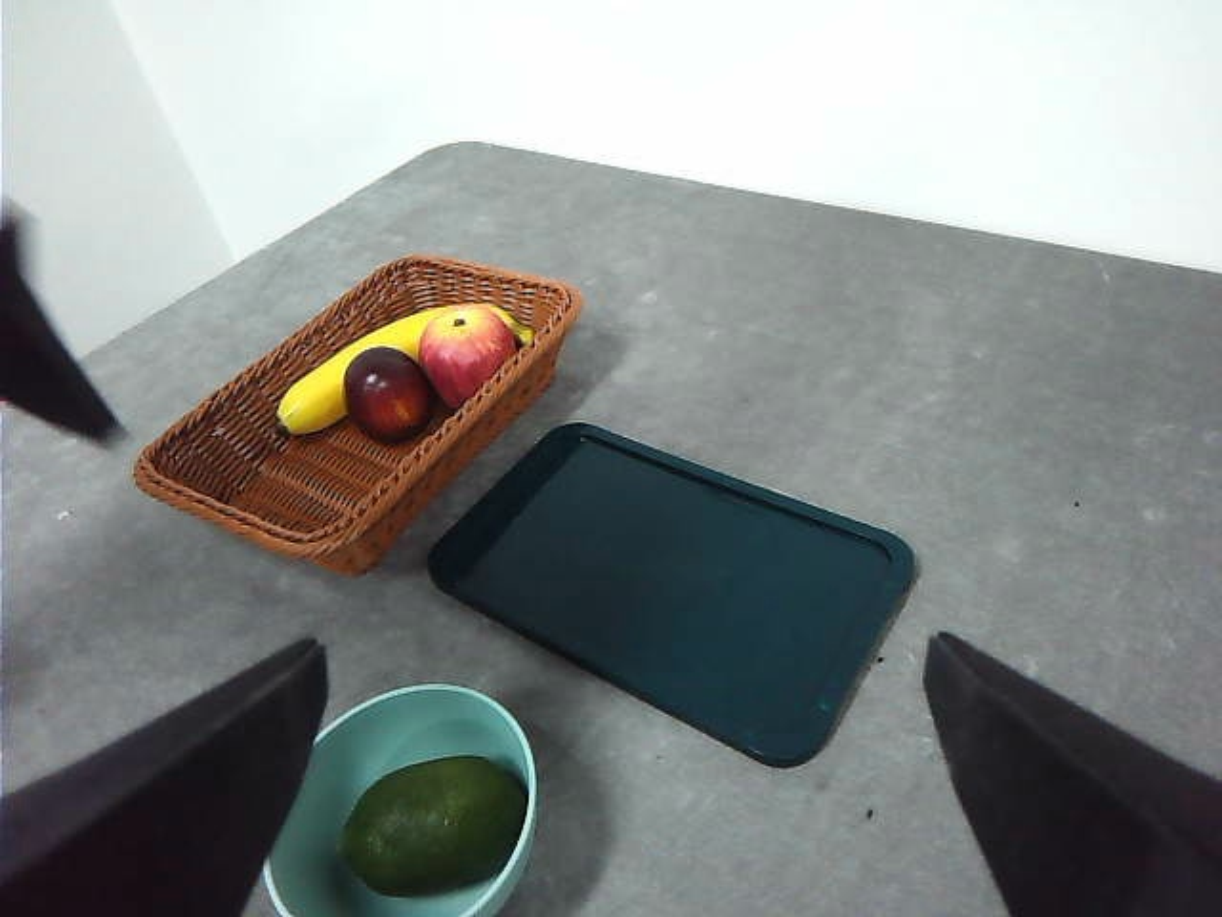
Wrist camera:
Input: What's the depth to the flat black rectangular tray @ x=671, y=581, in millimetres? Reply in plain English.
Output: The flat black rectangular tray @ x=671, y=581 appears at a camera distance of 509 mm.
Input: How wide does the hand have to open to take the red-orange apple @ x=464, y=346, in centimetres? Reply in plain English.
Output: For the red-orange apple @ x=464, y=346, the width is 6.6 cm.
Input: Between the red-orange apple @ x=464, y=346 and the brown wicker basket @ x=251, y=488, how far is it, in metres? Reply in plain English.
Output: The straight-line distance between the brown wicker basket @ x=251, y=488 and the red-orange apple @ x=464, y=346 is 0.180 m.
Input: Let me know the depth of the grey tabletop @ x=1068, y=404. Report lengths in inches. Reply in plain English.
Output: The distance between the lens and the grey tabletop @ x=1068, y=404 is 23.0 in.
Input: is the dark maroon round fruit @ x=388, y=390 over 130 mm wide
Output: no
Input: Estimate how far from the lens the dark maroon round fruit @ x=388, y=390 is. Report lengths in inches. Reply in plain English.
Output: The range from the camera to the dark maroon round fruit @ x=388, y=390 is 23.2 in.
